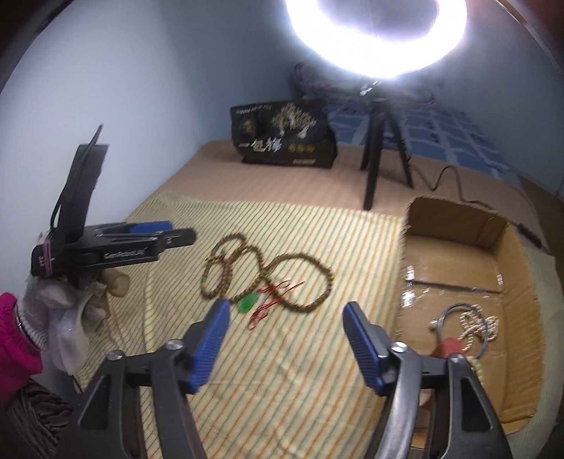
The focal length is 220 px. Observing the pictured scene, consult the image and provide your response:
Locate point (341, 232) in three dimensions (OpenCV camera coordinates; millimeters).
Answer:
(81, -19, 299)

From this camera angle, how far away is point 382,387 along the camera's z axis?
58mm

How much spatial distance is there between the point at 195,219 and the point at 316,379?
0.34 metres

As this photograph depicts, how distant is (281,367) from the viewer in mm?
193

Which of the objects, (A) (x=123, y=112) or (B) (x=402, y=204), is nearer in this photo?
(B) (x=402, y=204)

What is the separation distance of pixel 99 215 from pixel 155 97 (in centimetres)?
35.6

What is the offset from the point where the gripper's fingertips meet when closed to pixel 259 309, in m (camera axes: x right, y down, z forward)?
(-0.029, 0.037, 0.111)

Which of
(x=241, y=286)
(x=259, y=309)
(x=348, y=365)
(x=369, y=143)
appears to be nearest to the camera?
(x=348, y=365)

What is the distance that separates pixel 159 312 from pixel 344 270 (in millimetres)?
260

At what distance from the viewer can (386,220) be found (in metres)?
0.30

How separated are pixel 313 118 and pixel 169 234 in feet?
1.12

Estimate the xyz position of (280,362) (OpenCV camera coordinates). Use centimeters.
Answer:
(-0.4, 11.8, 19.7)

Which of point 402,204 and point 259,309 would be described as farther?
point 402,204

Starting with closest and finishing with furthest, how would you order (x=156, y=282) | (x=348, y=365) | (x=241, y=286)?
(x=348, y=365) < (x=241, y=286) < (x=156, y=282)

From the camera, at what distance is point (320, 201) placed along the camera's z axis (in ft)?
1.19

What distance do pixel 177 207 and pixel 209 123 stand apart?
39.7 cm

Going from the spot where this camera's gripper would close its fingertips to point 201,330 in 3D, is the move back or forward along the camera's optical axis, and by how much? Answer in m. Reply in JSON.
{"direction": "back", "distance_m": 0.048}

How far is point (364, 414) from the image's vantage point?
0.472 feet

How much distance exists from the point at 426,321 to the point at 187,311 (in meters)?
0.29

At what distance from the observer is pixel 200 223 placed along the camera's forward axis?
374 mm

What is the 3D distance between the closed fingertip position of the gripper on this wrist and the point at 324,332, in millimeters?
105

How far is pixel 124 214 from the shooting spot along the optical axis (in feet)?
1.55

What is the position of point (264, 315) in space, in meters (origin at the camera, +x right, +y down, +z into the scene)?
(-0.022, 0.078, 0.237)

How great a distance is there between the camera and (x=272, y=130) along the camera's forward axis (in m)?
0.42

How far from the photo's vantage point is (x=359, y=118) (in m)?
0.69

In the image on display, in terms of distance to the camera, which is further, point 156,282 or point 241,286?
point 156,282

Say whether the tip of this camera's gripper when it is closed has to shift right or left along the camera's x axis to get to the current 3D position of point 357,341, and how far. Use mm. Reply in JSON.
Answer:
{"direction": "right", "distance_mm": 32}
